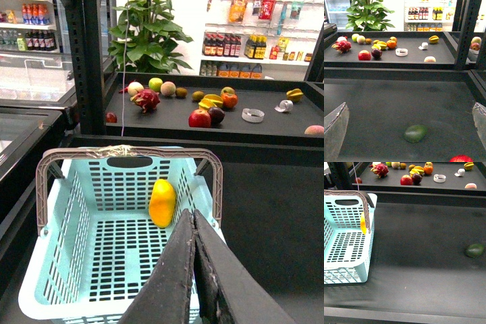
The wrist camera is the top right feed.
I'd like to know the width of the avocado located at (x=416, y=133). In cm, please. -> 6.4
